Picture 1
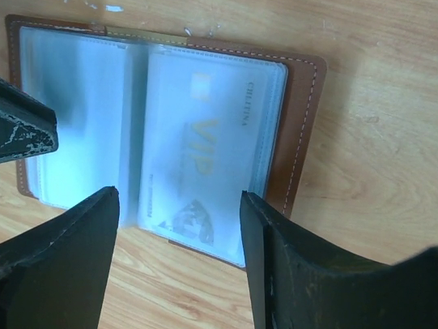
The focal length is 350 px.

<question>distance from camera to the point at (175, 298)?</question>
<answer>20.9 centimetres</answer>
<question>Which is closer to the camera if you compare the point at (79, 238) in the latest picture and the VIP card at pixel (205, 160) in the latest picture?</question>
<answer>the point at (79, 238) in the latest picture</answer>
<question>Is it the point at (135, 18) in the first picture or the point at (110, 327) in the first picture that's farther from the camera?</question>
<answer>the point at (110, 327) in the first picture</answer>
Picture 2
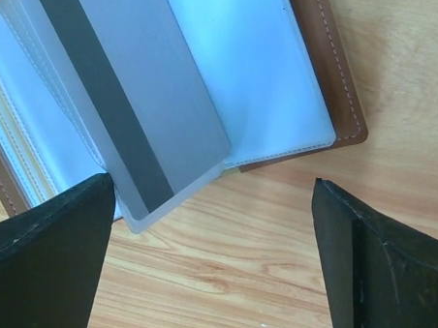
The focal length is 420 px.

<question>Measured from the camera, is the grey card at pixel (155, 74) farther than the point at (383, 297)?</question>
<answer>yes</answer>
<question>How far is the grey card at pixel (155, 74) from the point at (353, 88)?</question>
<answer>7.8 centimetres</answer>
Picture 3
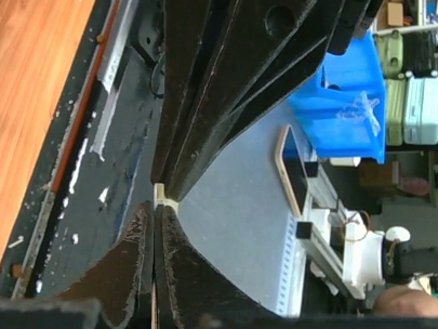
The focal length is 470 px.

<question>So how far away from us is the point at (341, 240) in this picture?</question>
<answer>97.3 centimetres</answer>
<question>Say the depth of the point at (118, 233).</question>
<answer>36.1 centimetres</answer>
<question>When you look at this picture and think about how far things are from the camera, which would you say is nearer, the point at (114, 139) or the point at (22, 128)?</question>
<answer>the point at (22, 128)</answer>
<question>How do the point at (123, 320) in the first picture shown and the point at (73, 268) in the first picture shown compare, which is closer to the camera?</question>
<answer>the point at (73, 268) in the first picture shown</answer>
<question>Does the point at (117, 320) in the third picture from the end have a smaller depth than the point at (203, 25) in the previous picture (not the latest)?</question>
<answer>no</answer>
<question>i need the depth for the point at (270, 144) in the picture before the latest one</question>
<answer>17.1 centimetres</answer>
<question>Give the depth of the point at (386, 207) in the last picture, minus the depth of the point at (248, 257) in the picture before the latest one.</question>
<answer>466.5 centimetres</answer>
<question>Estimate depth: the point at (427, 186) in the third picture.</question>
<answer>479.6 centimetres</answer>
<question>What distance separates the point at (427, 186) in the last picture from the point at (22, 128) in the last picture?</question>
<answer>499.2 centimetres</answer>
